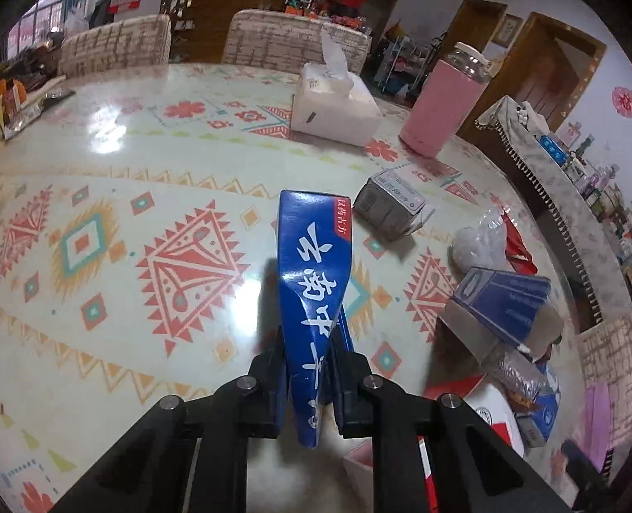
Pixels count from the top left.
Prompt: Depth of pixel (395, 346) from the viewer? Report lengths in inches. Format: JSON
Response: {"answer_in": 6.1}

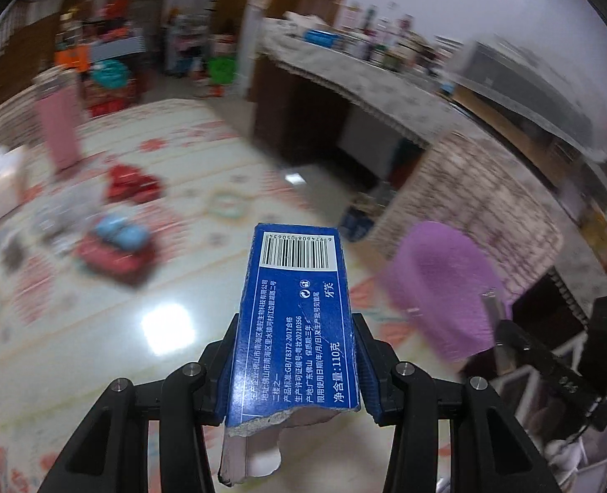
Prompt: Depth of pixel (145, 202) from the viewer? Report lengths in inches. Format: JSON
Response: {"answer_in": 11.0}

